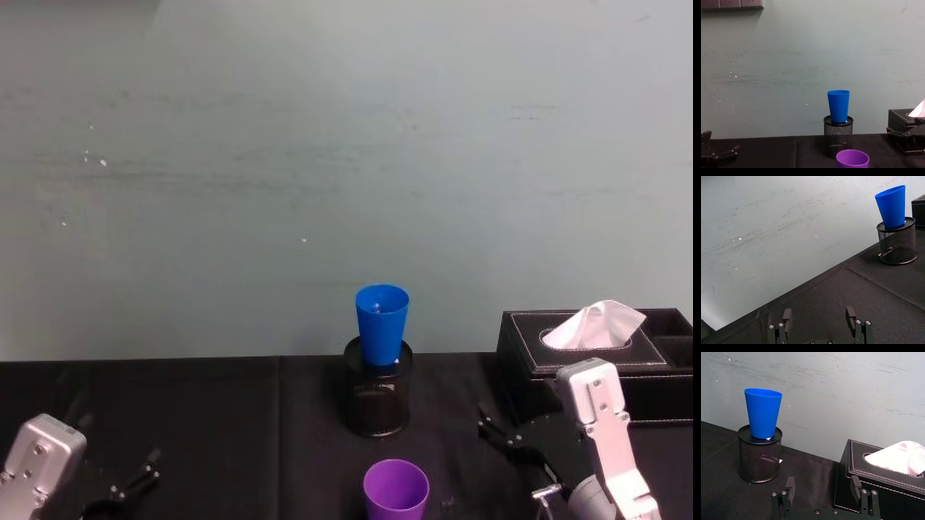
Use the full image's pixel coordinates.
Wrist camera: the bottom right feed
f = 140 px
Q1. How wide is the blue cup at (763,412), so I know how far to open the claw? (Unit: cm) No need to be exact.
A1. approximately 5 centimeters

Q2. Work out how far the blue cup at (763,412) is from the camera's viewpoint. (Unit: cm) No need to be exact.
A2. approximately 23 centimeters

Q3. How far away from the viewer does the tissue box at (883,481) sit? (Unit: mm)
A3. approximately 216 millimeters

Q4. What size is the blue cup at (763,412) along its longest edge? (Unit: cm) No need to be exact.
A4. approximately 9 centimeters

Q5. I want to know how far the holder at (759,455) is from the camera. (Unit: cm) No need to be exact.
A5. approximately 25 centimeters

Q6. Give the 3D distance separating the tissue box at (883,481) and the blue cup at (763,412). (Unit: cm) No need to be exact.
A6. approximately 22 centimeters

